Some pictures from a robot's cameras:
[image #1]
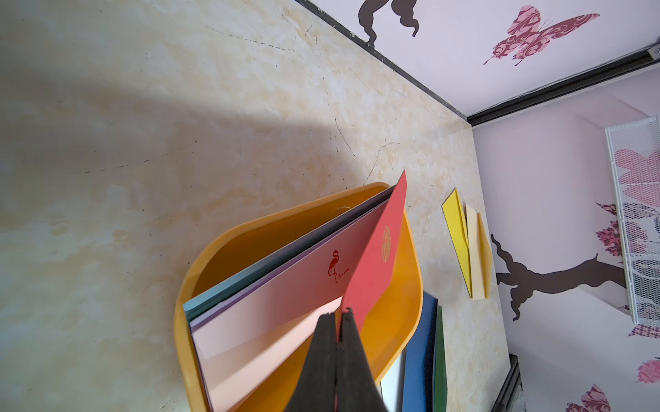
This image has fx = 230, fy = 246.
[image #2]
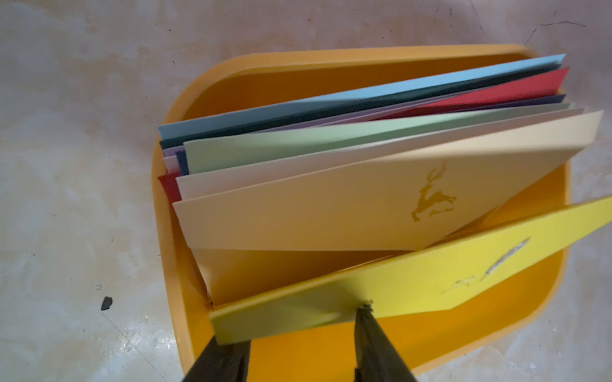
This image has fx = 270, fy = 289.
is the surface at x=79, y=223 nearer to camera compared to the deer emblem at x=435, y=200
No
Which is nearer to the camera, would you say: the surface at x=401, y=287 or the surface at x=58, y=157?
Closer: the surface at x=401, y=287
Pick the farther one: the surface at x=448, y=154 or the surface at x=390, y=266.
The more distant is the surface at x=448, y=154.
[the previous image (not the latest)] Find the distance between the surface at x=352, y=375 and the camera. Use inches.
Its depth is about 2.5 inches.
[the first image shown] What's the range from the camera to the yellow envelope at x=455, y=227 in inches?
Approximately 21.8 inches.
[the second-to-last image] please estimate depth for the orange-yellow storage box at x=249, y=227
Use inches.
Around 5.8 inches.
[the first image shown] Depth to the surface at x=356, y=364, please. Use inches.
Estimated at 2.7 inches.
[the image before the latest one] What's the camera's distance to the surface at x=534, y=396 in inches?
About 27.0 inches from the camera.
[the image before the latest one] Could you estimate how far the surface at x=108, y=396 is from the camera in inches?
That's 5.5 inches.
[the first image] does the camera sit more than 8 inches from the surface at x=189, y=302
No
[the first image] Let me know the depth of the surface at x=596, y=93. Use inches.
Depth: 24.6 inches.
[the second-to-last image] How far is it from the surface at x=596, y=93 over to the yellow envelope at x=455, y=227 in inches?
I'd say 21.4 inches.
